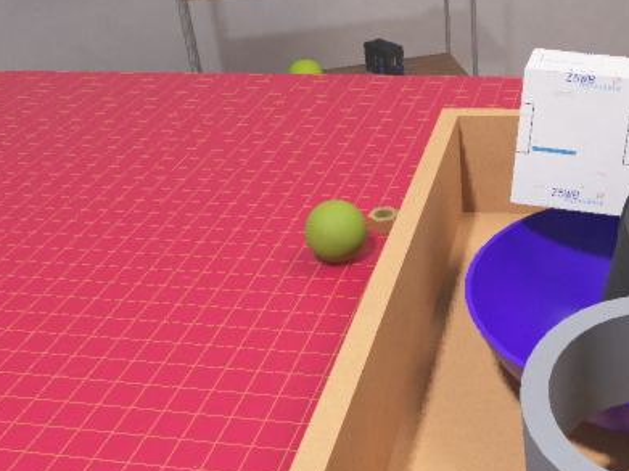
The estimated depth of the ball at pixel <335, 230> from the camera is 536mm.
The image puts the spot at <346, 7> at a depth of 2882mm.
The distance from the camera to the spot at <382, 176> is 664mm.
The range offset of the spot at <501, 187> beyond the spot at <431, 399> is 146mm.
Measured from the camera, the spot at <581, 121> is 418mm away.
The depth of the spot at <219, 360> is 486mm.
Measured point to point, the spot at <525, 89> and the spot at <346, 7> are 2554mm apart.
